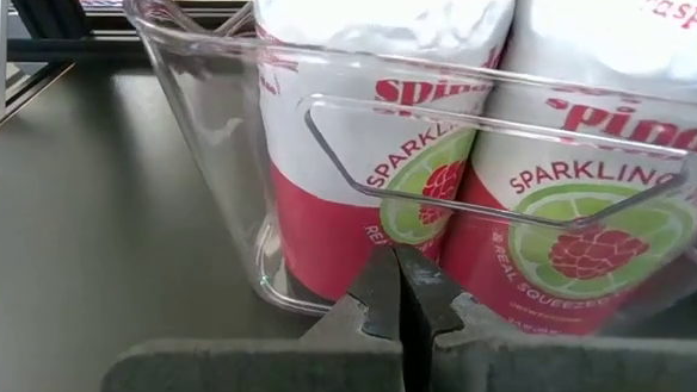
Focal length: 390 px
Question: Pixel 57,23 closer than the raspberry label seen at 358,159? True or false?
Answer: False

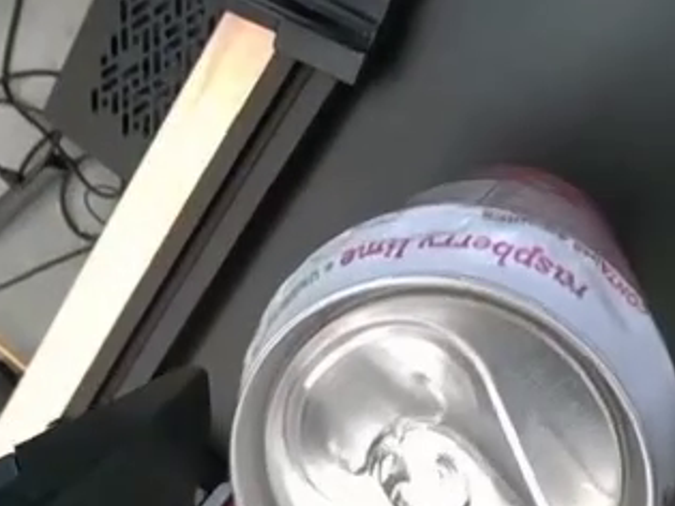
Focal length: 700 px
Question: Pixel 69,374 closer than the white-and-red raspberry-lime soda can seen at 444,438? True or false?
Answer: False

